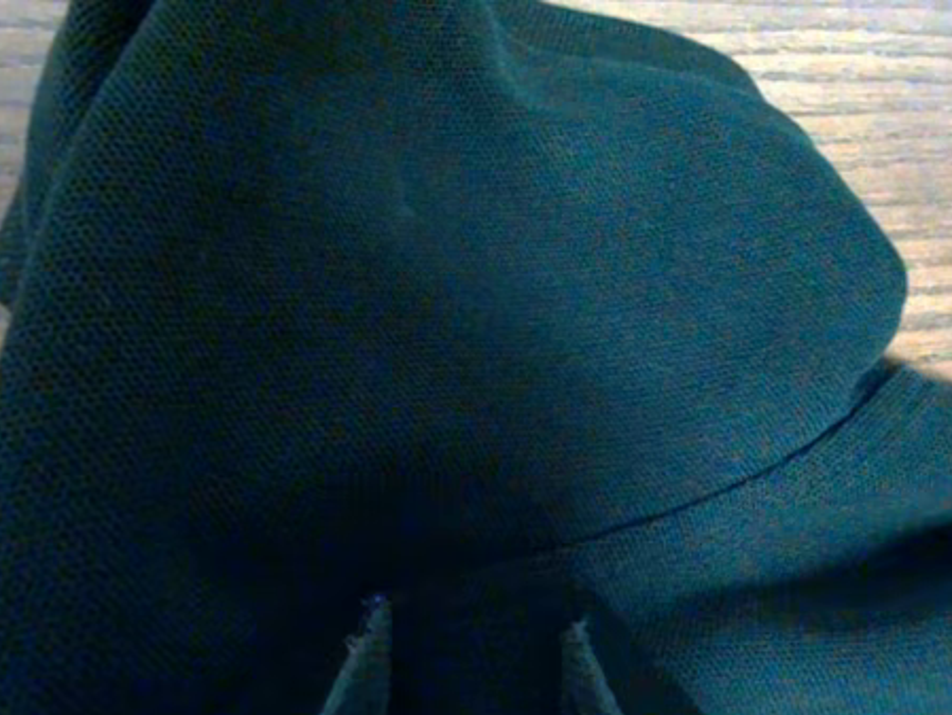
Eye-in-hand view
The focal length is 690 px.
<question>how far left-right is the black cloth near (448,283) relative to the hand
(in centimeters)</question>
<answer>Approximately 0.2 centimetres to the left.</answer>
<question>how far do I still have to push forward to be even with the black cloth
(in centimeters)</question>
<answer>The black cloth is 3.1 centimetres ahead.</answer>
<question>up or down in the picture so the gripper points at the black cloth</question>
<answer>Head up to aim at the black cloth.</answer>
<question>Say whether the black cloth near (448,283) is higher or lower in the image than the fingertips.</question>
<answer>In the image, the black cloth near (448,283) appears higher than the fingertips.</answer>
